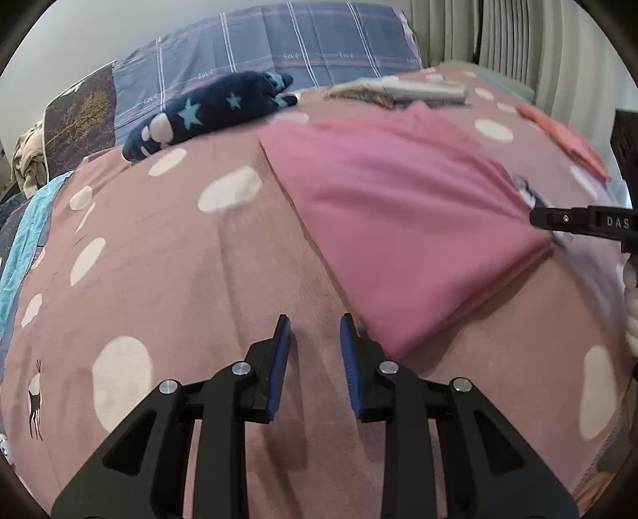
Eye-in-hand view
Pick the farther one: the pink garment near column 399, row 223 or the navy star-print plush toy near column 211, row 107.
The navy star-print plush toy
depth check: the dusty-pink spotted bedspread near column 160, row 280 beyond the point at column 445, row 142?
Nope
does the point at column 318, row 375 exceed 0.07 m in distance from the camera
Yep
What's the straight distance from the navy star-print plush toy near column 211, row 107 over to the pink garment near column 399, row 223, in meters?
0.355 m
I want to know how far the point at column 411, row 84 is from the camera. (Unit: meters)
0.352 m
Identify whichever of the point at column 394, row 413 and the point at column 322, row 306 lies farther from the camera.
The point at column 322, row 306
How long would a straight line from the dusty-pink spotted bedspread near column 160, row 280 to the point at column 283, row 387 be, in meters?
0.118 m
Give me the depth of the point at column 283, row 387. (Unit: meters)
0.105 m
